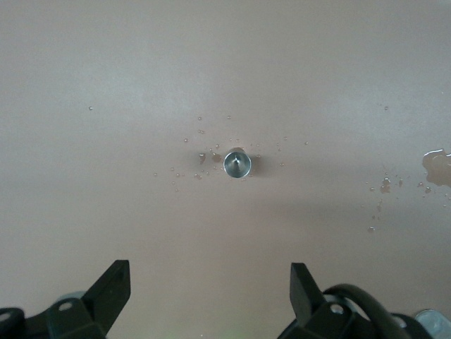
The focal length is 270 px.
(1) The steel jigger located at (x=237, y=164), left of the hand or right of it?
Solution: right
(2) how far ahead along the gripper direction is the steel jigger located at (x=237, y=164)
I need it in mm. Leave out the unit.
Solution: 324
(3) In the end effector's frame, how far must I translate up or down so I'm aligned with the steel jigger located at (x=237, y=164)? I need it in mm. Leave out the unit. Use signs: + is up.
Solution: 49
